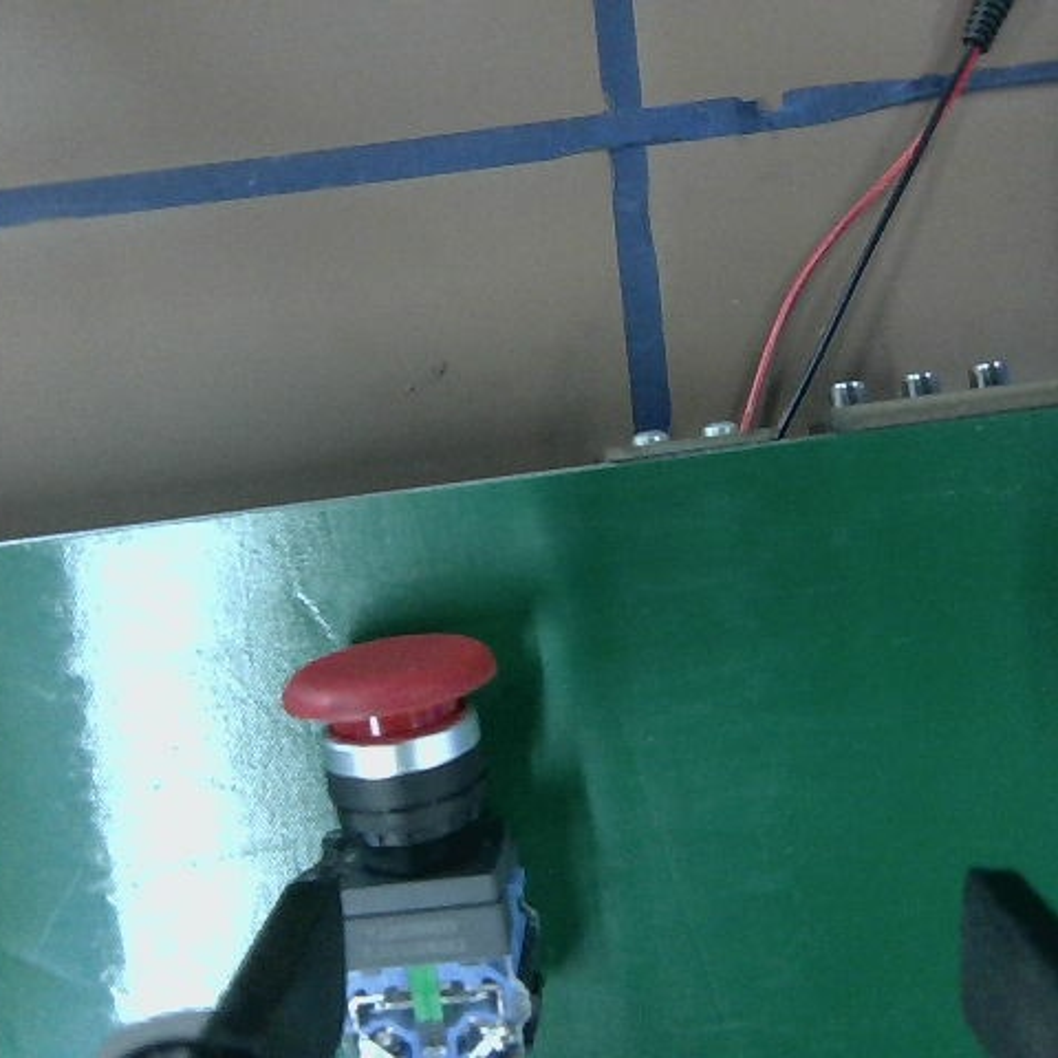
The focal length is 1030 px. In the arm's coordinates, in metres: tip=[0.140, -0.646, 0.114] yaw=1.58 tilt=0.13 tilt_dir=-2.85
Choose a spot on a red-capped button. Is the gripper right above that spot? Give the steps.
Red-capped button: at (397, 688)
Spot straight below the gripper: (639, 816)
Gap right in the picture ≈ -0.044 m
Gap up in the picture ≈ 0.029 m
Picture right, in the arm's axes = (cos(yaw), sin(yaw)) = (cos(1.58), sin(1.58)) = (-0.009, 1.000)
Picture up, in the arm's axes = (-sin(yaw), cos(yaw)) = (-1.000, -0.009)
Move = gap right × picture right + gap up × picture up = -0.044 × (-0.009, 1.000) + 0.029 × (-1.000, -0.009) = (-0.029, -0.044) m
New position = tip + move = (0.140, -0.646) + (-0.029, -0.044) = (0.111, -0.690) m
Length of the move = √((-0.029)² + (-0.044)²) = 0.053 m
Lined up (within 0.02 m)? 0.053 ≥ 0.02, so no
